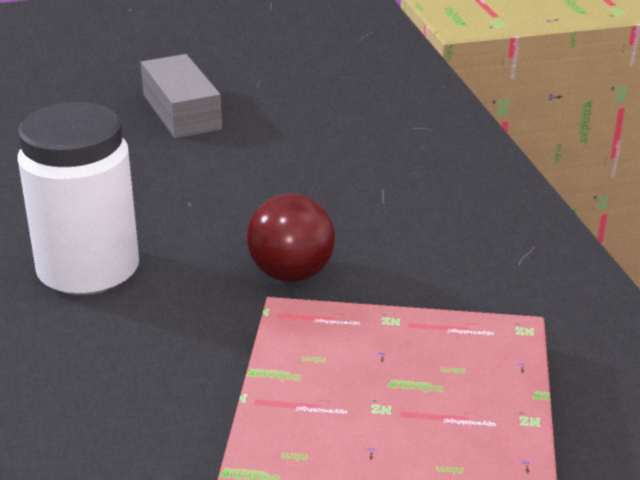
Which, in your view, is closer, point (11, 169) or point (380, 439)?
point (380, 439)

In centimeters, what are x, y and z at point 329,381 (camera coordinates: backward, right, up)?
(-61.7, 0.5, -7.7)

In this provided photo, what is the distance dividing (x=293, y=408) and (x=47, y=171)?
0.21 metres

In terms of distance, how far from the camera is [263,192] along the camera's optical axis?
831mm

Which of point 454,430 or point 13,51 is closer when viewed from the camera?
point 454,430

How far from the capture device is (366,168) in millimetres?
862

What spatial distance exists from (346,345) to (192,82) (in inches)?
13.90

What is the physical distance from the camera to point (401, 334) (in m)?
0.65

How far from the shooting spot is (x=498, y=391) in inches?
24.02

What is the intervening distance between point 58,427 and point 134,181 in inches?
10.60

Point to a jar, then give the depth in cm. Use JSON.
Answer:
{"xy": [78, 197], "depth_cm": 67.6}

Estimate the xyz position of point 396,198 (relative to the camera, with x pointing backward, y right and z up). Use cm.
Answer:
(-82.5, 5.6, 3.0)

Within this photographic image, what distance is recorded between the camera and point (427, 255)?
762mm

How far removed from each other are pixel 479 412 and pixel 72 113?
1.009 feet

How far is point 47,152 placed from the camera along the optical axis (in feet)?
2.17

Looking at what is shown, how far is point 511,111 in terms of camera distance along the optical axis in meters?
1.72

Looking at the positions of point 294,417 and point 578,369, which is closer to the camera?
point 294,417

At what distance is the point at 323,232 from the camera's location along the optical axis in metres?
0.71
